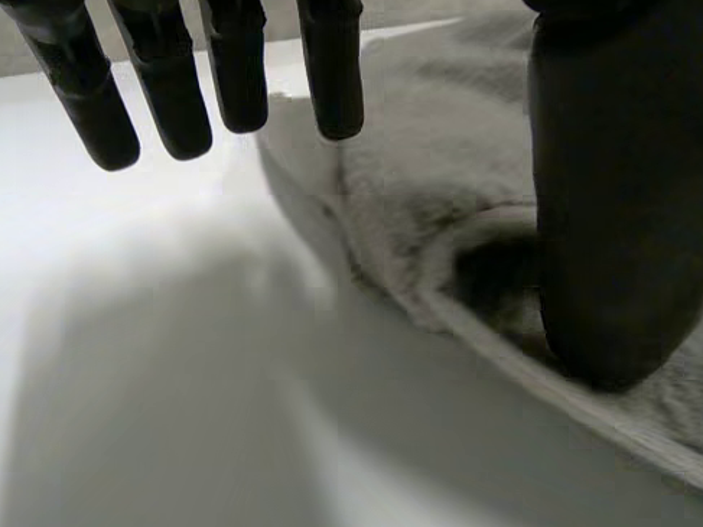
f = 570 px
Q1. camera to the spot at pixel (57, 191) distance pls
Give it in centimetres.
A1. approx. 34.3 centimetres

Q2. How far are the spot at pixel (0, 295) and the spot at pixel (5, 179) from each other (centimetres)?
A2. approx. 12.0 centimetres

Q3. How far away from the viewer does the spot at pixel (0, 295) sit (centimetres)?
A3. approx. 27.0 centimetres

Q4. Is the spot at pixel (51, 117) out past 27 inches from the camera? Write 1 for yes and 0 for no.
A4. 0

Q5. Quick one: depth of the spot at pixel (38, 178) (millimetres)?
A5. approx. 355 millimetres

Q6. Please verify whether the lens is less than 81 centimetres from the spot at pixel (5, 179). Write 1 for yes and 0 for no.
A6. 1

